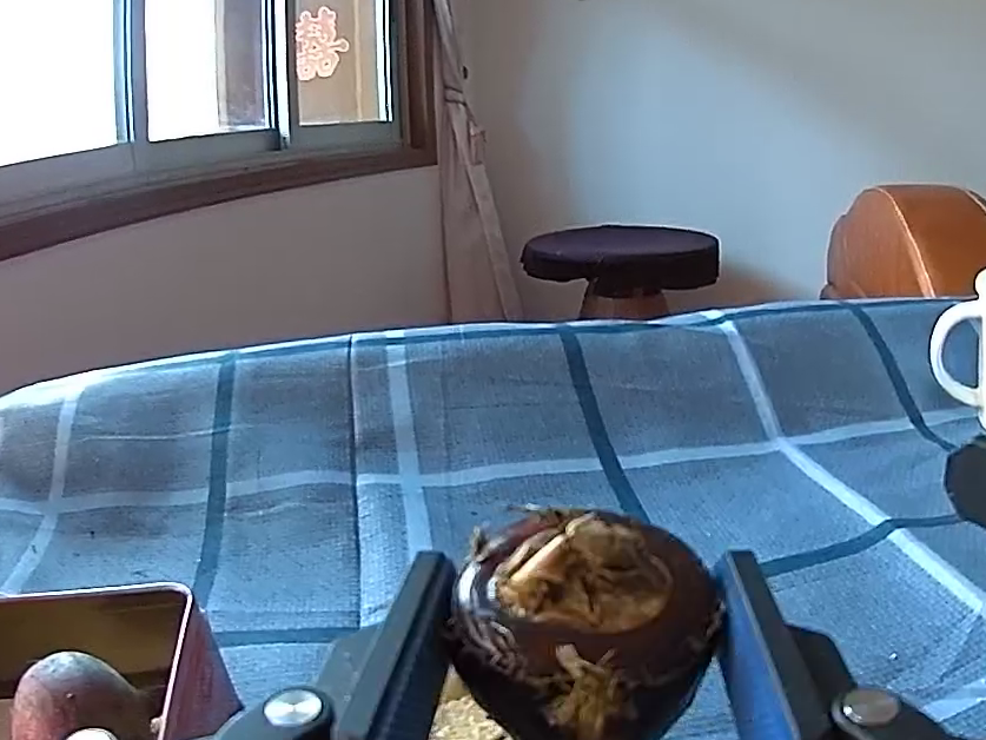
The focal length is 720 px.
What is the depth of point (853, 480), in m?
0.362
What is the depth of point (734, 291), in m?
2.533
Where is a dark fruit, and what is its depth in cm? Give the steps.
Pixel: (587, 620)
Endpoints: (456, 590), (700, 679)
Apparent size = √((700 − 456)² + (679 − 590)²) = 260 px
True size ≈ 3.9 cm
Distance from the camera = focal length × true size ÷ apparent size = 720 × 3.9 ÷ 260 = 10.8 cm
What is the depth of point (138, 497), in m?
0.324
